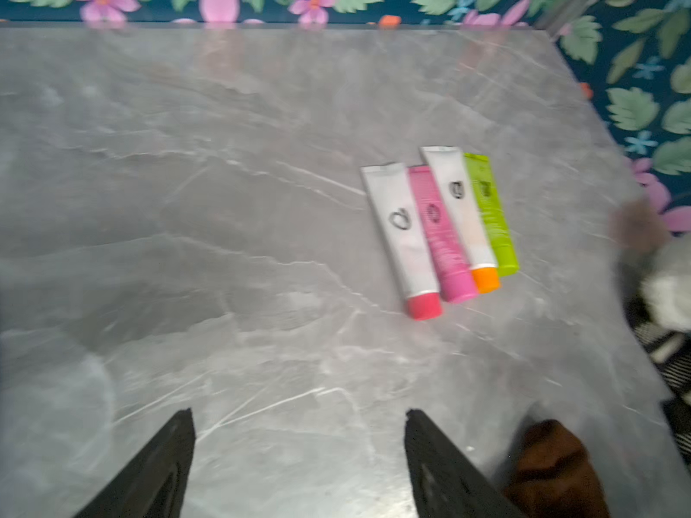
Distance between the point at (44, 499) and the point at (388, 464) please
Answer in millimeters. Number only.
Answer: 240
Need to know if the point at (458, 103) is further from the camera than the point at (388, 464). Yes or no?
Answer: Yes.
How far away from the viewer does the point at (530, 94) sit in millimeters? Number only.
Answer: 490
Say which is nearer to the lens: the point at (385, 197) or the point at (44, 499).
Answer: point at (44, 499)
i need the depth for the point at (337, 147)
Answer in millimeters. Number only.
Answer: 324
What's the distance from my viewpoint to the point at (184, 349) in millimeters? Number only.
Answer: 212
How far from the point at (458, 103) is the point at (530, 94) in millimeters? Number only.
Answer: 151
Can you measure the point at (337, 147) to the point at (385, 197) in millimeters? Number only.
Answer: 77
